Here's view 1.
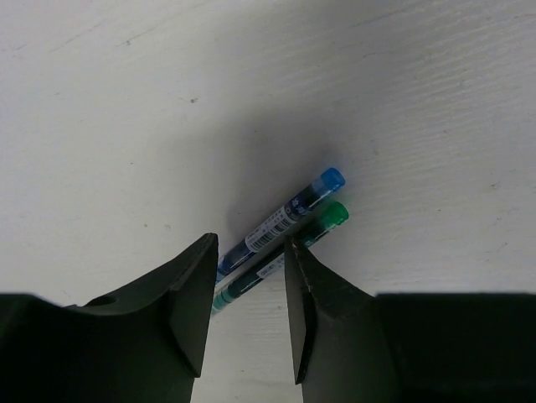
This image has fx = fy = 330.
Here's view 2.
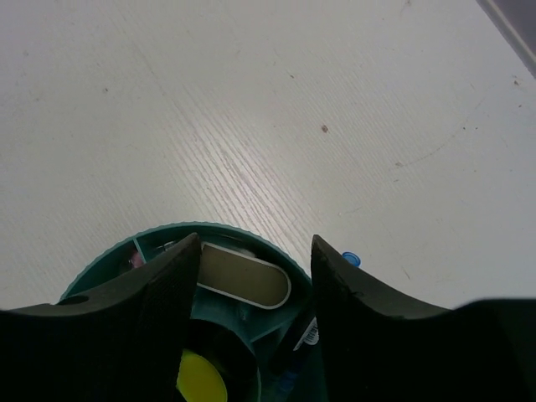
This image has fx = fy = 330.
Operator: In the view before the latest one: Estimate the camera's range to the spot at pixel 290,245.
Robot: Approx. 12.7 centimeters
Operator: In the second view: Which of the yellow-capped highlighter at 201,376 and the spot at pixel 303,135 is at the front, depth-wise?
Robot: The yellow-capped highlighter at 201,376
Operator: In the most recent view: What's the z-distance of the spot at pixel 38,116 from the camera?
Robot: Approx. 26.1 centimeters
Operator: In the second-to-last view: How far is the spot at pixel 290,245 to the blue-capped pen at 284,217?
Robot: Approx. 2.6 centimeters
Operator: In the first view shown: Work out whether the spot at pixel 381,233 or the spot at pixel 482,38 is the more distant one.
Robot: The spot at pixel 381,233
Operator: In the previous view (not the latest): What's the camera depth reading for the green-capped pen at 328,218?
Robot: Approx. 14.7 centimeters
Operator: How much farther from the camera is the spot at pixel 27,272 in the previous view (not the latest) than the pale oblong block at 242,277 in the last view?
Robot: 6.4 centimeters
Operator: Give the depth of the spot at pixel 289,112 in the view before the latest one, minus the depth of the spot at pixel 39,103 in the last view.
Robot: -13.4 centimeters
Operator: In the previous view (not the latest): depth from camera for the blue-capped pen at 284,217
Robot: Approx. 15.1 centimeters
